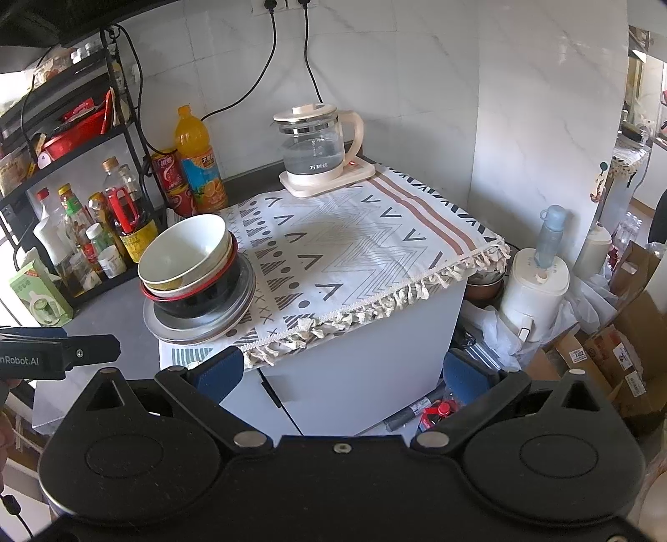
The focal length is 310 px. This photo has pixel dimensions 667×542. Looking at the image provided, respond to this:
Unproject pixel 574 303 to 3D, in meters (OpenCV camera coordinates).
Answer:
(0.849, 0.105, 0.902)

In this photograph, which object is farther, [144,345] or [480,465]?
[144,345]

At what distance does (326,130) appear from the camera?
676mm

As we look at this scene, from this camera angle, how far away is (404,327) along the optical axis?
671 millimetres

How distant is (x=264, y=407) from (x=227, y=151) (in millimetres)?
654

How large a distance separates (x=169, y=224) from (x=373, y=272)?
1.560 feet

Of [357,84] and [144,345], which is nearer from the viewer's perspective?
[144,345]

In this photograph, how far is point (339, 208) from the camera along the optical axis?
2.276 feet

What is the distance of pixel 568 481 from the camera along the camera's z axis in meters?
0.036

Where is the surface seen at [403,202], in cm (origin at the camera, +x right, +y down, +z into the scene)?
(14.1, -16.6, 69.1)

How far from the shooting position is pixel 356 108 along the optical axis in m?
0.856

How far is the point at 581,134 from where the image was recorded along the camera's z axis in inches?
27.72

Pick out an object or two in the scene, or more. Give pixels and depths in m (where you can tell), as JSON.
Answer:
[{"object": "glass kettle", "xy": [318, 144]}, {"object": "grey metal plate", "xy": [201, 323], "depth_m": 0.422}, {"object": "white bowl", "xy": [183, 252], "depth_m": 0.476}, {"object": "patterned cloth", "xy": [354, 250], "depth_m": 0.582}, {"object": "orange drink bottle", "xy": [201, 164], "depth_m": 0.659}]

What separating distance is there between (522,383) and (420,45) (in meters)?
1.088

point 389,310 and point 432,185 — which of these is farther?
point 432,185

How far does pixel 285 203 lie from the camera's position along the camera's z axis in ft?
2.416

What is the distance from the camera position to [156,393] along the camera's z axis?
7.2 centimetres

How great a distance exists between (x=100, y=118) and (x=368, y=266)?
640mm
